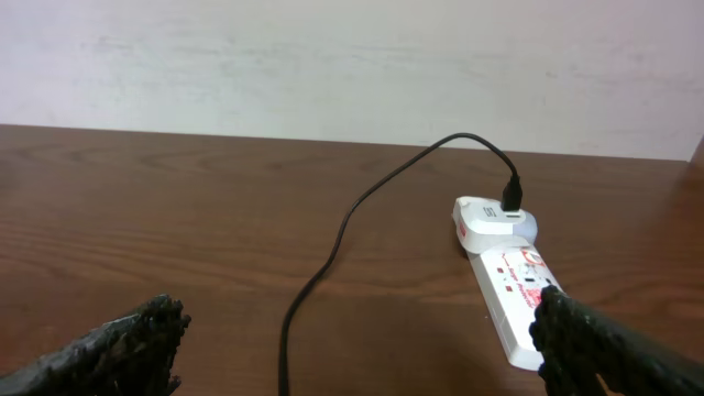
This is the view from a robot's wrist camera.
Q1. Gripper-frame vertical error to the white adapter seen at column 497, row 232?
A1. Down by 97 mm.

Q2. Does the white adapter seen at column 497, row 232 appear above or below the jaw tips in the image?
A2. Above.

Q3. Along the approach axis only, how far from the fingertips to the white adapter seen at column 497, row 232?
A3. Roughly 217 mm.

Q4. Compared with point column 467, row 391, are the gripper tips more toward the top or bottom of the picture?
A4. Top.

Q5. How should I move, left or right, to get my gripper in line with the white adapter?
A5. Right.

